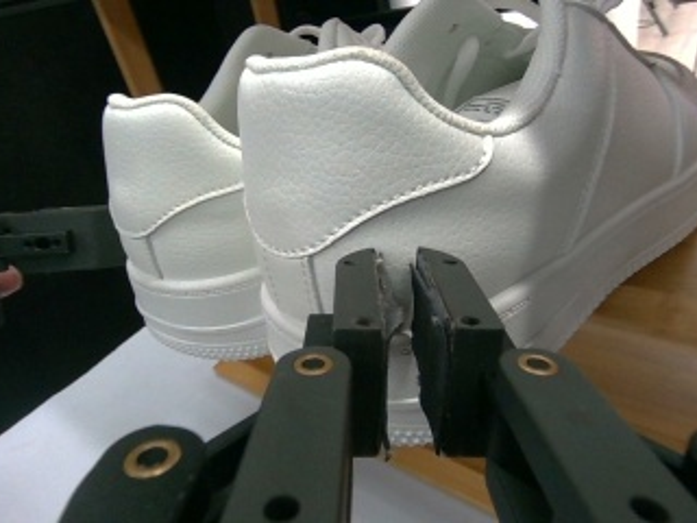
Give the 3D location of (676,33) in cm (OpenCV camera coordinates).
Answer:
(217.8, -151.3, 307.9)

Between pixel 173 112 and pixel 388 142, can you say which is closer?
pixel 388 142

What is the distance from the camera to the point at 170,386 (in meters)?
0.47

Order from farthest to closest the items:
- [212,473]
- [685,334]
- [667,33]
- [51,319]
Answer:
[667,33]
[51,319]
[685,334]
[212,473]

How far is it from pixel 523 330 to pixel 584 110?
60mm

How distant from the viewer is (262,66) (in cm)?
10.0

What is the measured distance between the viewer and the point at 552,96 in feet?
0.39

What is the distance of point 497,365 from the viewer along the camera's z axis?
71mm

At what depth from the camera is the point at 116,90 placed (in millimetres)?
1137

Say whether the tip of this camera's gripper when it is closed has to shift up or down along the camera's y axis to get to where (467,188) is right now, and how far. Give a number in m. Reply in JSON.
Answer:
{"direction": "up", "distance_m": 0.023}

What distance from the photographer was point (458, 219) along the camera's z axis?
0.351 feet

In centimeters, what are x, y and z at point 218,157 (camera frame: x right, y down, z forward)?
(-4.8, -3.9, 17.7)

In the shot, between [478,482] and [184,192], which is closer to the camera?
[184,192]

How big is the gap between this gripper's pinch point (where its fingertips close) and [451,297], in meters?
0.03

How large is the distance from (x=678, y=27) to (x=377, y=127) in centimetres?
408.7

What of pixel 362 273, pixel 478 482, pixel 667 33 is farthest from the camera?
pixel 667 33

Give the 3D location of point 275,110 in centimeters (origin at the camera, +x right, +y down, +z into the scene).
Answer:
(-1.5, -3.2, 9.9)

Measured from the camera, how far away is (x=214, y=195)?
7.13 inches

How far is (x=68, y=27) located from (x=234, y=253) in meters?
1.13

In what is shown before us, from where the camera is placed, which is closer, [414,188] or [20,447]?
[414,188]

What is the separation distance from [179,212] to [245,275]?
0.04m

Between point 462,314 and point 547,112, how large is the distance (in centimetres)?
6.7

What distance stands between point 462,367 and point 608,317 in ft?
0.41

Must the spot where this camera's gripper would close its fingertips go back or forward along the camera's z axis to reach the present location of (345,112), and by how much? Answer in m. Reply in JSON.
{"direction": "back", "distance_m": 0.018}

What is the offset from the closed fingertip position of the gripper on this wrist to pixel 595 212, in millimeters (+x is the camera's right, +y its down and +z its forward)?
(67, -22, 35)

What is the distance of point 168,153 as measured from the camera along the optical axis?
17.7 cm

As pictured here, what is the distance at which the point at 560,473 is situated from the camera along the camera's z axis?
0.169 feet
